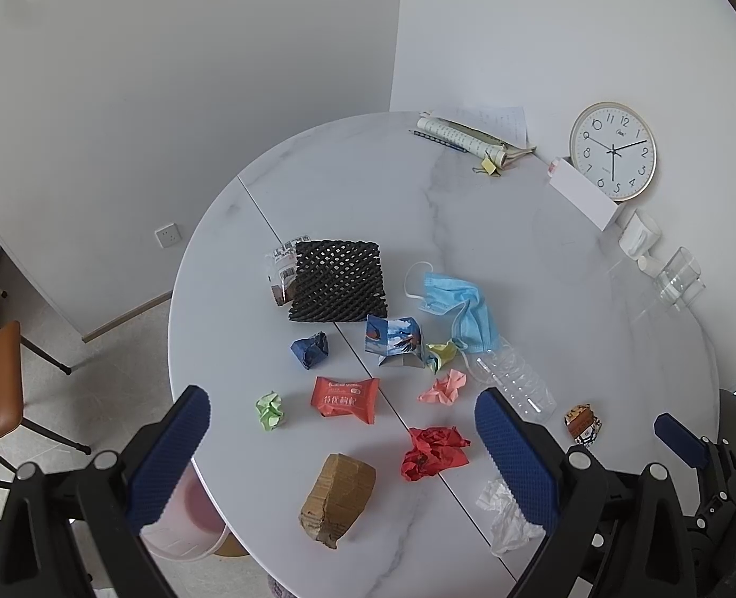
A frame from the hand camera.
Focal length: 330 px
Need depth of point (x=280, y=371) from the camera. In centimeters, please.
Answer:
39.1 cm
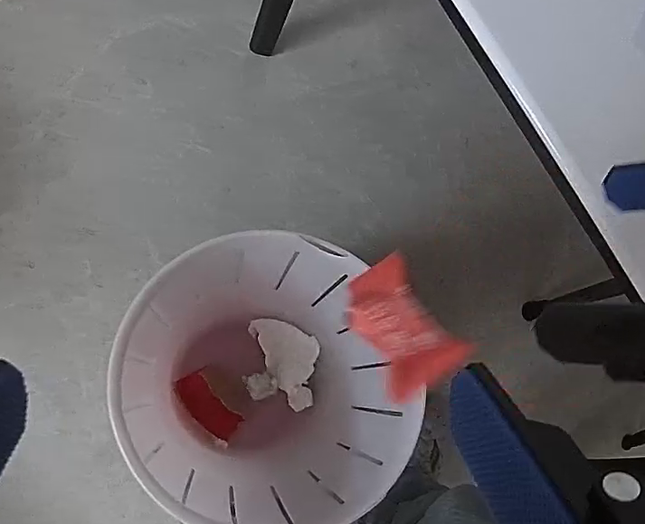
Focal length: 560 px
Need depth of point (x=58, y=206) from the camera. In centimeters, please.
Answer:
91.1 cm
